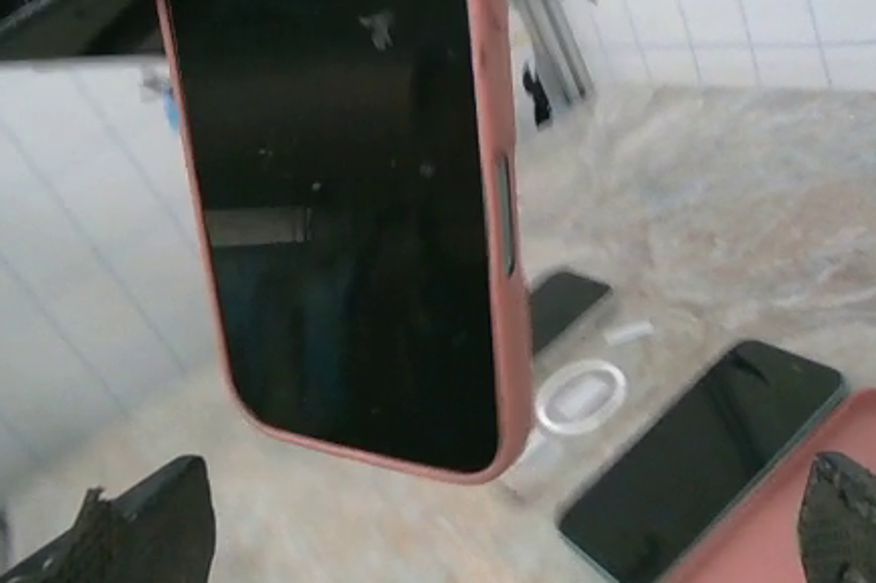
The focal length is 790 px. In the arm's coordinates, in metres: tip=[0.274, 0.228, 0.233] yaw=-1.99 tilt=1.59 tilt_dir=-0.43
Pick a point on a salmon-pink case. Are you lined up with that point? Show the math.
Salmon-pink case: pixel (487, 27)
Spot straight below the gripper: below the image
Offset right in the image ≈ 0.015 m
Offset up in the image ≈ 0.056 m
Image right, in the arm's axes = (cos(yaw), sin(yaw)) = (cos(-1.99), sin(-1.99)) = (-0.407, -0.913)
Image up, in the arm's axes = (-sin(yaw), cos(yaw)) = (0.913, -0.407)
Move = offset right * image right + offset up * image up = 0.015 * (-0.407, -0.913) + 0.056 * (0.913, -0.407) = (0.045, -0.036) m
Goal = tip + move = (0.274, 0.228) + (0.045, -0.036) = (0.319, 0.192) m
Length of the move = sqrt(0.045^2 + (-0.036)^2) = 0.058 m
Lined up (within 0.02 m)? 0.058 >= 0.02, so no
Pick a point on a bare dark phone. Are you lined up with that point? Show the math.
Bare dark phone: pixel (707, 454)
Spot straight below the gripper: below the image
Offset right in the image ≈ 0.010 m
Offset up in the image ≈ 0.218 m
Image right, in the arm's axes = (cos(yaw), sin(yaw)) = (cos(-1.99), sin(-1.99)) = (-0.407, -0.913)
Image up, in the arm's axes = (-sin(yaw), cos(yaw)) = (0.913, -0.407)
Move = offset right * image right + offset up * image up = 0.010 * (-0.407, -0.913) + 0.218 * (0.913, -0.407) = (0.195, -0.098) m
Goal = tip + move = (0.274, 0.228) + (0.195, -0.098) = (0.469, 0.130) m
Length of the move = sqrt(0.195^2 + (-0.098)^2) = 0.218 m
Lined up (within 0.02 m)? 0.218 >= 0.02, so no
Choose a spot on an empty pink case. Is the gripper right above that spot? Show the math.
Empty pink case: pixel (757, 571)
Spot straight below the gripper: below the image
Offset right in the image ≈ 0.014 m
Offset up in the image ≈ 0.155 m
Image right, in the arm's axes = (cos(yaw), sin(yaw)) = (cos(-1.99), sin(-1.99)) = (-0.407, -0.913)
Image up, in the arm's axes = (-sin(yaw), cos(yaw)) = (0.913, -0.407)
Move = offset right * image right + offset up * image up = 0.014 * (-0.407, -0.913) + 0.155 * (0.913, -0.407) = (0.136, -0.076) m
Goal = tip + move = (0.274, 0.228) + (0.136, -0.076) = (0.410, 0.152) m
Length of the move = sqrt(0.136^2 + (-0.076)^2) = 0.156 m
Lined up (within 0.02 m)? 0.156 >= 0.02, so no
